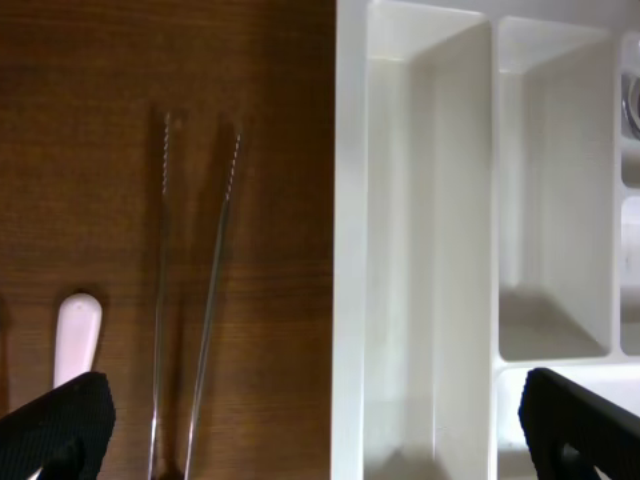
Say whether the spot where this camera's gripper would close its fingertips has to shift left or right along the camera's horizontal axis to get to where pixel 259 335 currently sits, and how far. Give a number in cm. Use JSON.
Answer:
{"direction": "left", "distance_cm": 3.6}

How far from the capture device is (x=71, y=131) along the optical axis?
246 millimetres

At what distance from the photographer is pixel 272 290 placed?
0.265 metres

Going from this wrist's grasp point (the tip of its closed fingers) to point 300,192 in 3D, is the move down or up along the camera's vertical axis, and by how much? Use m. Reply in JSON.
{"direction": "up", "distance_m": 0.063}

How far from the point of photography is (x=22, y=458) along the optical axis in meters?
0.068

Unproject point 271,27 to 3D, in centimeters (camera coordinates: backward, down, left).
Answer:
(-26.9, -13.2, 3.0)

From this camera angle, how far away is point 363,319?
0.223 metres

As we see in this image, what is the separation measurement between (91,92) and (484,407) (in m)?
0.288

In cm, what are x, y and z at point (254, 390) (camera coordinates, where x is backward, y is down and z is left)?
(-26.2, 9.1, 4.0)

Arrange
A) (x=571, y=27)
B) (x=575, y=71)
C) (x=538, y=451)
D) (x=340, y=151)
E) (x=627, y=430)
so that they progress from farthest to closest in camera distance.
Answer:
1. (x=575, y=71)
2. (x=571, y=27)
3. (x=340, y=151)
4. (x=538, y=451)
5. (x=627, y=430)

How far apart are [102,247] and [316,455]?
18.0 cm

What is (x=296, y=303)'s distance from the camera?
0.268 m

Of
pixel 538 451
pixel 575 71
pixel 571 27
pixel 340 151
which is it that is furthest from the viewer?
pixel 575 71

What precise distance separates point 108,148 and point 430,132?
199 mm

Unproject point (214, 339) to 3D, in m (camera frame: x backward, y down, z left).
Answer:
(-0.258, 0.059, 0.063)

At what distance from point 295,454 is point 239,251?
130 millimetres

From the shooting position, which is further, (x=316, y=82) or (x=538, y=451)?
(x=316, y=82)

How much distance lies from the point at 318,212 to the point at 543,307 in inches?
6.68

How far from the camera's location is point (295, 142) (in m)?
0.270

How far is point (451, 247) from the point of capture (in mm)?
272

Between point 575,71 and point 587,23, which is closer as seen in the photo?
point 587,23

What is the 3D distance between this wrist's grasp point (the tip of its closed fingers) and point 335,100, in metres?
0.168

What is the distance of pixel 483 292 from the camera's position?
24.6cm

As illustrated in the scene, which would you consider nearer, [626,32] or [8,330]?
[8,330]

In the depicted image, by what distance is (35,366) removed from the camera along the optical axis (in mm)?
240

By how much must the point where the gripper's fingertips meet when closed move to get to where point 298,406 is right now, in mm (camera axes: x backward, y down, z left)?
(-172, 69, 13)

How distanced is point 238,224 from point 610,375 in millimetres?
283
